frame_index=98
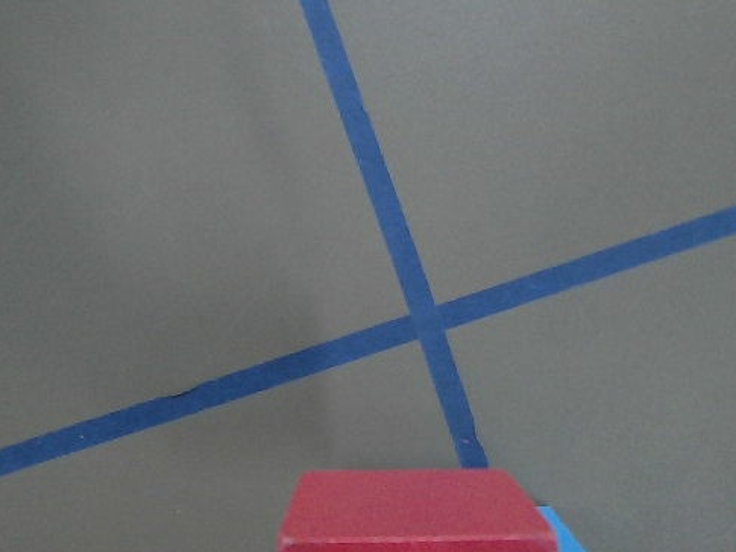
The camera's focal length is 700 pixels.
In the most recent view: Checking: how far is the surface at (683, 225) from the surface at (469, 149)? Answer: Estimated: 0.084 m.
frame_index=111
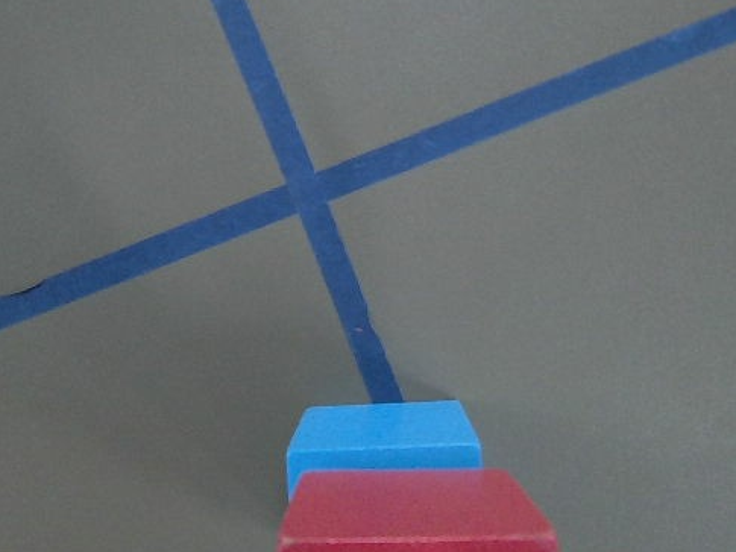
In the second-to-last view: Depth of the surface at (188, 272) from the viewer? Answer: Roughly 0.264 m from the viewpoint.
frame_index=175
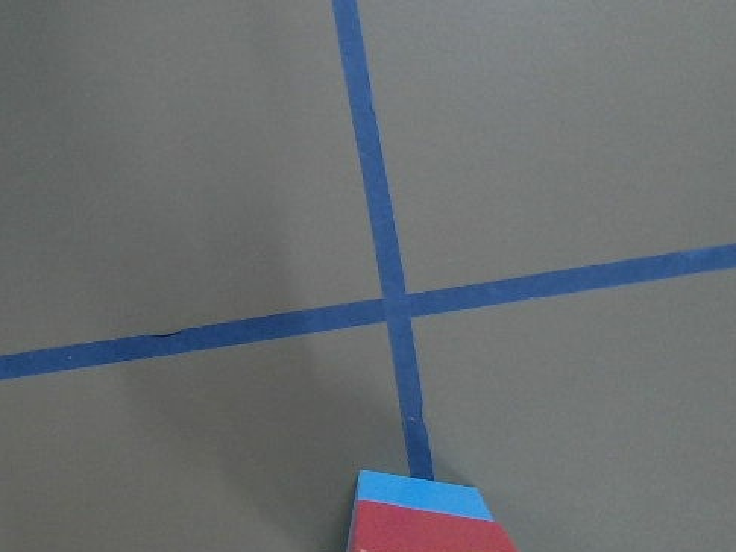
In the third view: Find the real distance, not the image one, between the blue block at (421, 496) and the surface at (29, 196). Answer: 0.200 m or so.
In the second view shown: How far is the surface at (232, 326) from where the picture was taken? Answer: I'd estimate 0.226 m.
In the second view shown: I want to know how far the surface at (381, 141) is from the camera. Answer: The camera is 0.223 m from the surface at (381, 141).
